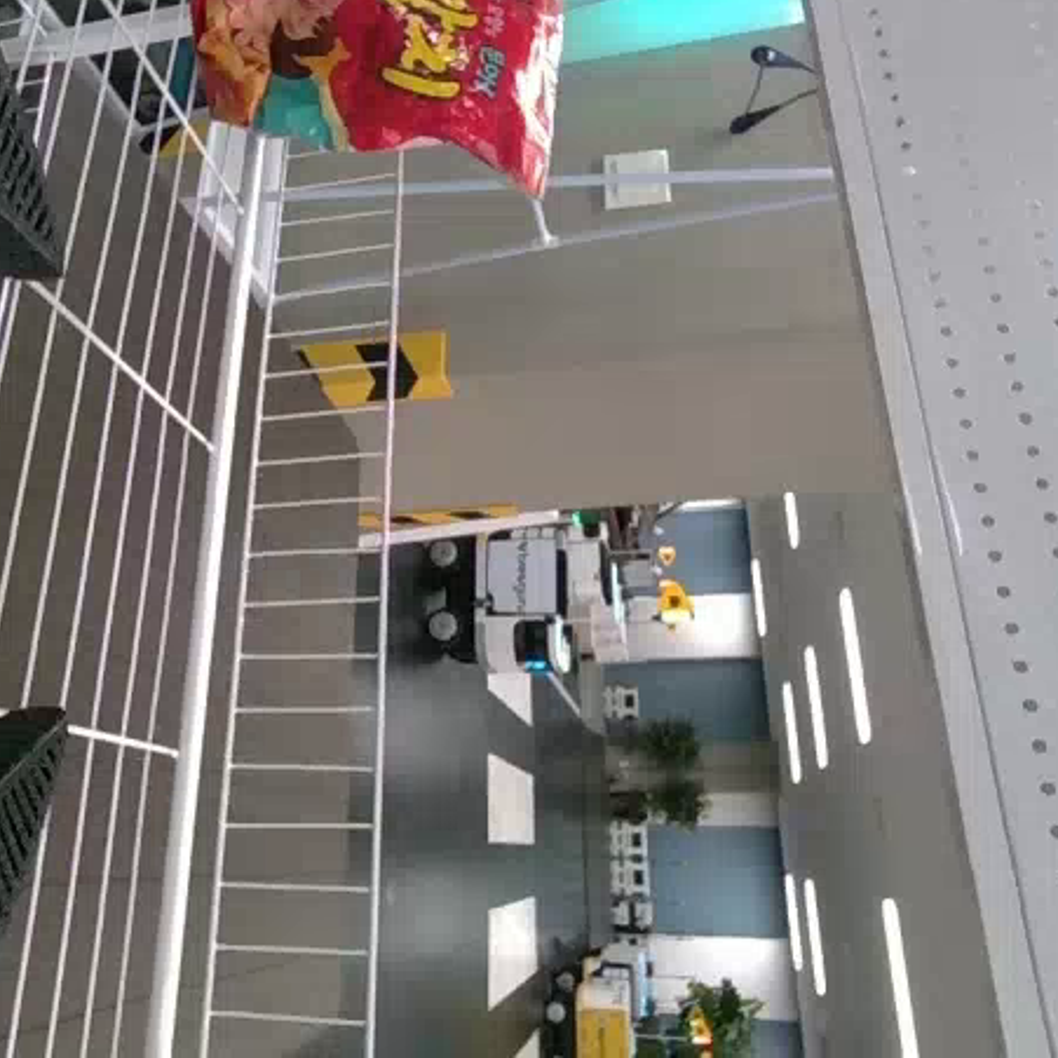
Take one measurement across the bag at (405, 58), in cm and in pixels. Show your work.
Real span ≈ 20.8 cm
Endpoints: (192, 32), (558, 77)
Span in pixels = sqrt((558 - 192)^2 + (77 - 32)^2) = 369 px
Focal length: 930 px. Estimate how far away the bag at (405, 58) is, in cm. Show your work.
Depth = focal length * real span / span in pixels = 930 * 20.8 / 369 = 52.4 cm
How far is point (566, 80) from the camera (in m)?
1.85
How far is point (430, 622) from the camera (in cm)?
457.1
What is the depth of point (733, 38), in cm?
177.6
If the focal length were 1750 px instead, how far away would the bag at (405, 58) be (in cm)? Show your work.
Depth = focal length * real span / span in pixels = 1750 * 20.8 / 369 = 98.6 cm
